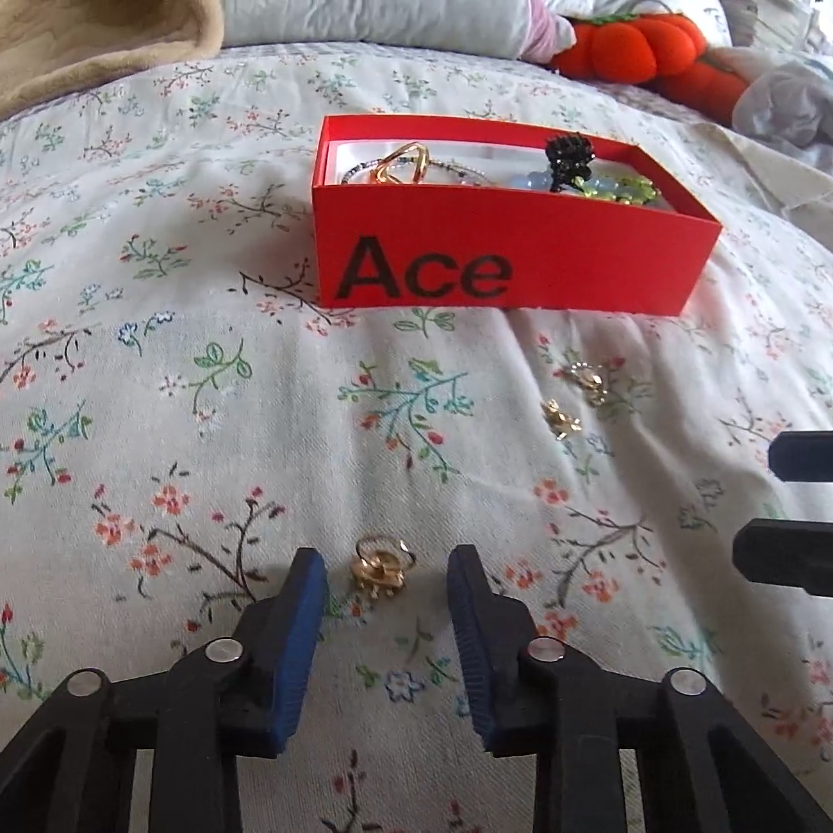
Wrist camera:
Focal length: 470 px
<question>For the orange pumpkin plush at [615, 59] and the gold charm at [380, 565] to be equally far from the camera by moving only the orange pumpkin plush, should the orange pumpkin plush go away from the camera or toward the camera?</question>
<answer>Toward the camera.</answer>
<question>Relative to the orange pumpkin plush, is steering to the right a move away from or toward it?</question>
<answer>Toward.</answer>
<question>Moving the gold charm only sideways to close the gap with the orange pumpkin plush, does it go left or right?</question>
<answer>Right.</answer>
<question>A robot ignoring depth compares the image sizes of the orange pumpkin plush and the gold charm. Would it overestimate or underestimate the true size of the gold charm relative to the orange pumpkin plush?</question>
<answer>Overestimate.</answer>
<question>Scanning this photo from top to bottom, which do you reach first, the gold charm or the orange pumpkin plush?</question>
<answer>The orange pumpkin plush.</answer>
